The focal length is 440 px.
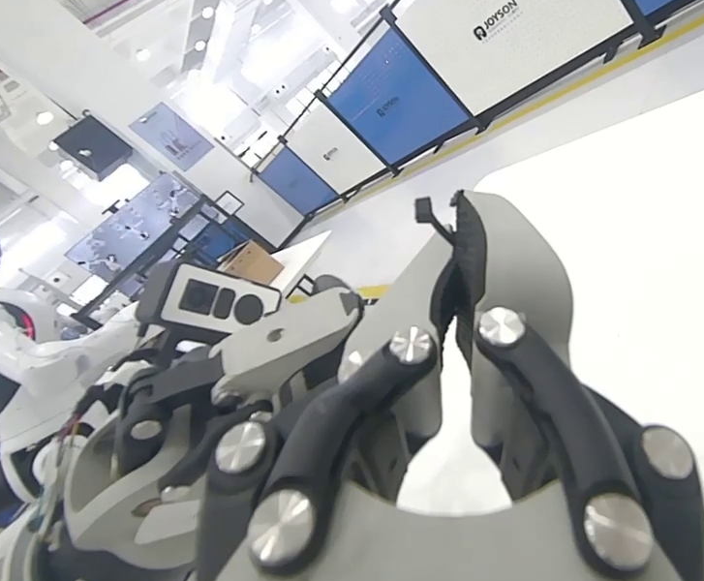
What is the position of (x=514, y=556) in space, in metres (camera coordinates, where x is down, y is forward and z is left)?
(0.034, 0.057, -0.021)

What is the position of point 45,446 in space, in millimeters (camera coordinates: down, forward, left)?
(348, 1376, 682)

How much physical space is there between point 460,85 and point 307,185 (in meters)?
2.44

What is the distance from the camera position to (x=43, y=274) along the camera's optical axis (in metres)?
5.15

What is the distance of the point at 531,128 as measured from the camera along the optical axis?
2383 millimetres

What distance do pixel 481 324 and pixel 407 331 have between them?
0.02m

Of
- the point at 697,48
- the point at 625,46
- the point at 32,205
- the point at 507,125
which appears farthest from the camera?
the point at 32,205

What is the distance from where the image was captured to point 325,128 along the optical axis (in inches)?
166.82

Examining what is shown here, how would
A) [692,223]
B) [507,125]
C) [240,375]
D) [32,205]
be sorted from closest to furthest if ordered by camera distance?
1. [240,375]
2. [692,223]
3. [507,125]
4. [32,205]

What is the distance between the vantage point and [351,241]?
3.83 meters

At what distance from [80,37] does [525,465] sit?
4878 mm

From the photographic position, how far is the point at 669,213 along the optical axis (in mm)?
298

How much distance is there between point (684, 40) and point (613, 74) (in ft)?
1.32

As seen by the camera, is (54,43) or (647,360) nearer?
(647,360)

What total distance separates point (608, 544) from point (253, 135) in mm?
6128

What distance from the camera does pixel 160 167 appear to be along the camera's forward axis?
442.7 centimetres

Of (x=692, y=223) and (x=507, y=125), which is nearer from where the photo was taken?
(x=692, y=223)

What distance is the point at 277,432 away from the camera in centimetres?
8.8

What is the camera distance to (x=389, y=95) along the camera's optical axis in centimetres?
340.4

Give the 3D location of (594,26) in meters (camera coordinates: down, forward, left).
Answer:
(-1.501, 1.990, -1.332)

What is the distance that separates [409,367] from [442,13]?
122.47 inches

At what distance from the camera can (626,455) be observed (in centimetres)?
6.7
